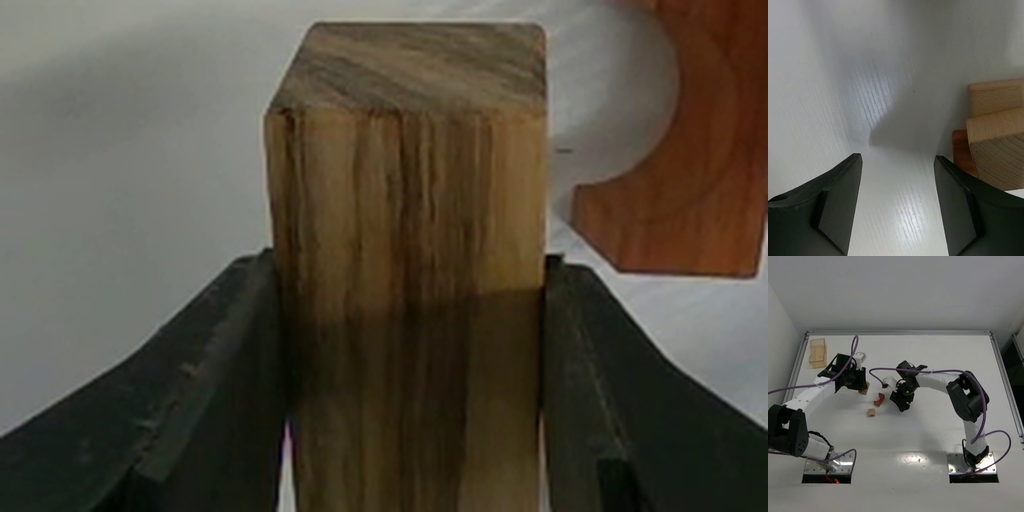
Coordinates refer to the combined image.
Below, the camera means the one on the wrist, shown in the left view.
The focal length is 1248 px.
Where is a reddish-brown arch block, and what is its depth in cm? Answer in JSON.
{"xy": [690, 109], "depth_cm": 25.1}
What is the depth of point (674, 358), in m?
0.273
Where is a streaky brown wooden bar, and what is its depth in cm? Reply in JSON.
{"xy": [411, 135], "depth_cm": 12.8}
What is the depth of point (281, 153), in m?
0.130
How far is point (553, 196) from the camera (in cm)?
25.9
